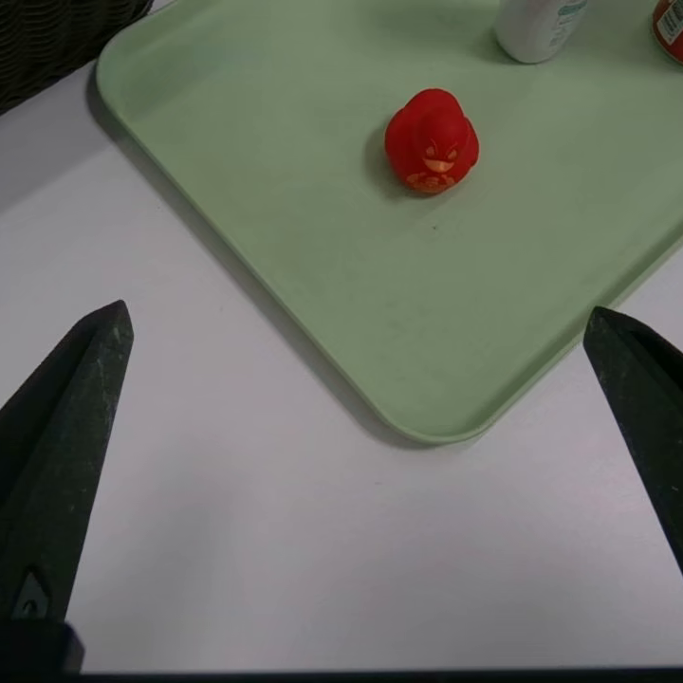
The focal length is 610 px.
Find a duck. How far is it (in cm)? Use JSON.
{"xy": [430, 142], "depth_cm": 28.1}
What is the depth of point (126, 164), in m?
0.31
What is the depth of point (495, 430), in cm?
27.9
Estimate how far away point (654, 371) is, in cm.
10.1
